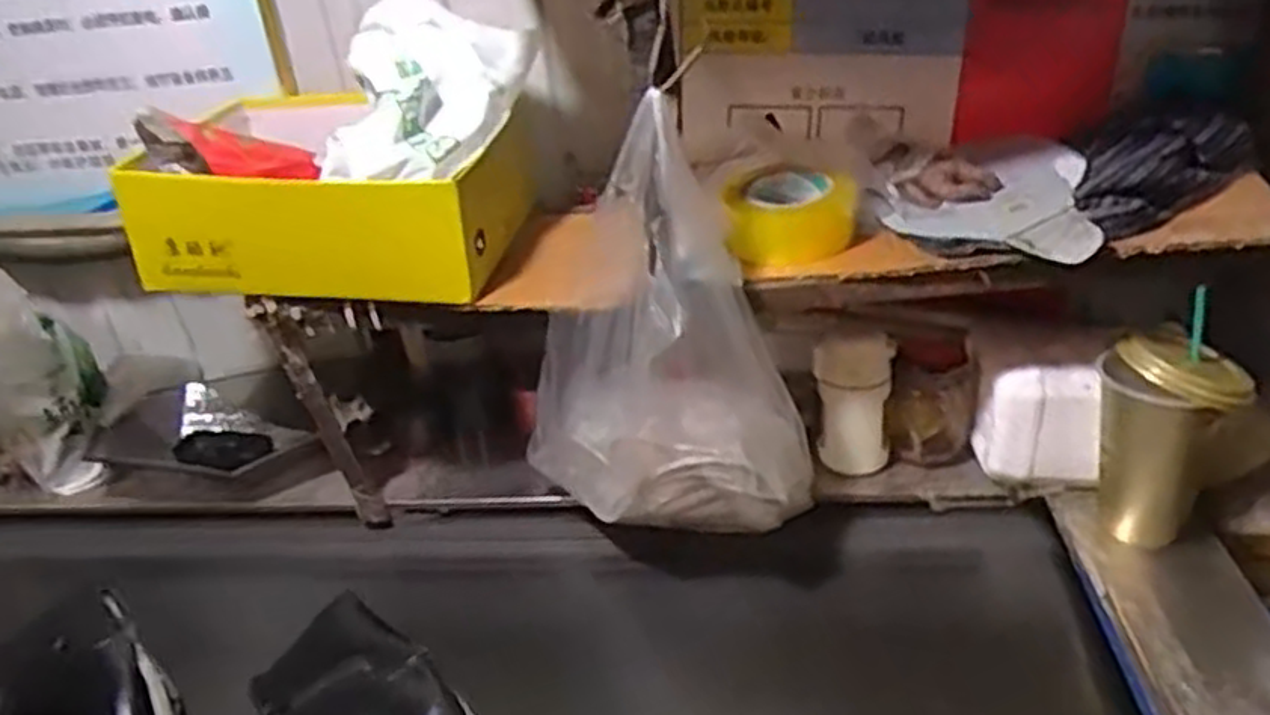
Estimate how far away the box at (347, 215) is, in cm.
97.0
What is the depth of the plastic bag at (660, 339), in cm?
90.0
